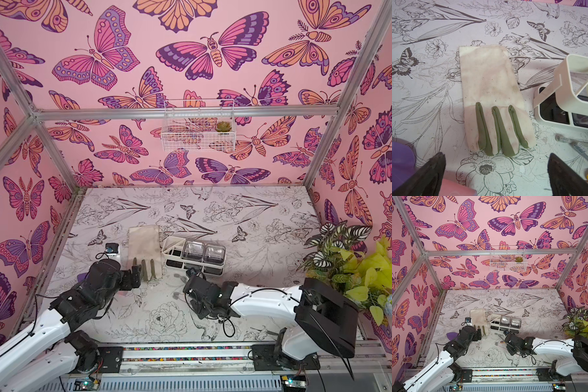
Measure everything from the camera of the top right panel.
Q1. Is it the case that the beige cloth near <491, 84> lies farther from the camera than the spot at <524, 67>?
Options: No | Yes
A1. No

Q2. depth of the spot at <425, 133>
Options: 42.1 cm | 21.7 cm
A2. 21.7 cm

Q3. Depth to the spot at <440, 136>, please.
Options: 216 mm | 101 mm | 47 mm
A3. 216 mm

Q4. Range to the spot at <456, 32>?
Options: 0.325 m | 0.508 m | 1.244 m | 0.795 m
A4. 0.325 m

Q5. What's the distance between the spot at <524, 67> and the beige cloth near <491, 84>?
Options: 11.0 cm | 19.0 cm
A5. 11.0 cm

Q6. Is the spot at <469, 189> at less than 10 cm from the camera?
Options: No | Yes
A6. No

